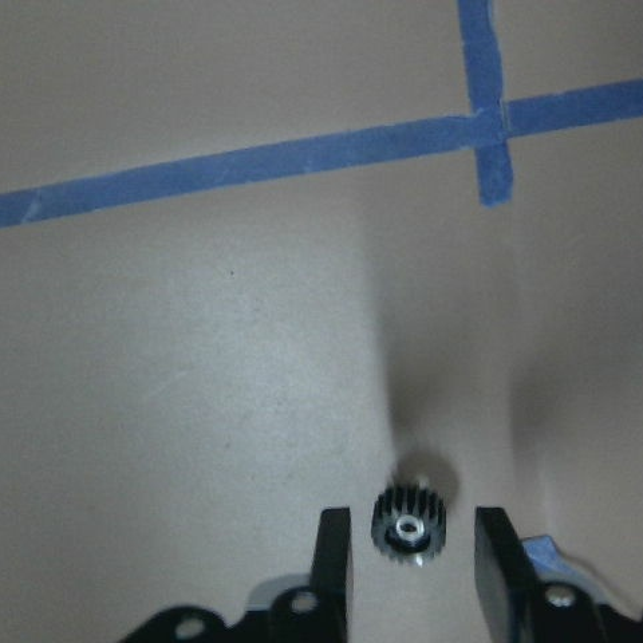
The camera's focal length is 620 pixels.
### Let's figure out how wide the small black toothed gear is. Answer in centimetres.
2.2 centimetres

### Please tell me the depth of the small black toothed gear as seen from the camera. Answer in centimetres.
18.2 centimetres

